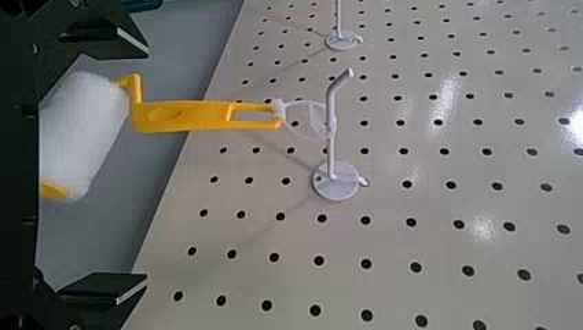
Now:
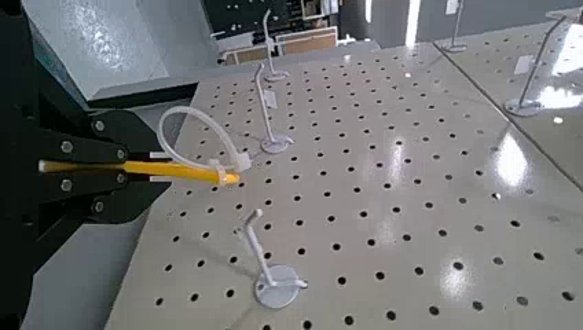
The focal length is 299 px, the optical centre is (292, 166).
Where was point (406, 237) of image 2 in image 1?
[486, 151]
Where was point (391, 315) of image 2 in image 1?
[459, 224]
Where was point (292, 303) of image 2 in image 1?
[350, 198]
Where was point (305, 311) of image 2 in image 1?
[365, 207]
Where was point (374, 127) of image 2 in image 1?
[461, 32]
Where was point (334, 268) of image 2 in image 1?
[400, 172]
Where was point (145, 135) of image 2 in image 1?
out of view
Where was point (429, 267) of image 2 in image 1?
[510, 184]
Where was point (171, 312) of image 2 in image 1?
[226, 191]
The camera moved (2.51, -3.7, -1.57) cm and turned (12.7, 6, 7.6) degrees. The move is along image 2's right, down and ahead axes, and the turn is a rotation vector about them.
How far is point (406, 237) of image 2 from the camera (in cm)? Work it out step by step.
Same point in image 1: (486, 151)
Lens distortion: small
Corrected for the turn = (486, 151) rotated by (-12.7, -6, -7.6) degrees = (446, 194)
Disparity in y = 194 - 237 = -43 px
Pixels from centre = 194 - 166 = 28 px
Depth = (focal length × move down - pixels from centre × move ahead) / disparity = (299 × (-3.7) - 28 × (-1.57)) / (-43) = (-1106.3 - (-43.96)) / (-43) = -1062.34 / (-43) = 24.7 cm
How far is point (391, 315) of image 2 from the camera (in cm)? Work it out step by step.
Same point in image 1: (459, 224)
Lens distortion: small
Corrected for the turn = (459, 224) rotated by (-12.7, -6, -7.6) degrees = (439, 270)
Disparity in x = 439 - 391 = 48 px
Pixels from centre = 439 - 292 = 147 px
Depth = (focal length × move right - pixels from centre × move ahead) / disparity = (299 × 2.51 - 147 × (-1.57)) / 48 = (750.49 - (-230.79)) / 48 = 981.28 / 48 = 20.4 cm
